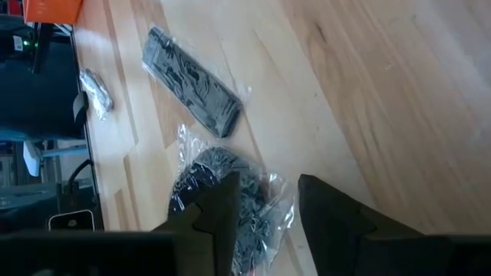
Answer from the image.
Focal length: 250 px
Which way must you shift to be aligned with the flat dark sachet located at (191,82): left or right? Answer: Left
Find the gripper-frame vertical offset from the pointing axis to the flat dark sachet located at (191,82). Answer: 38 mm up
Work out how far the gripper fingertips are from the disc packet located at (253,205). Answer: Approximately 13 mm
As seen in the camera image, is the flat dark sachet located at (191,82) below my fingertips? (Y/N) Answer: N
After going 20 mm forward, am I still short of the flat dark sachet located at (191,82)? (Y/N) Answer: Y
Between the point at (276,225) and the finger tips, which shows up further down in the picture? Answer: The point at (276,225)
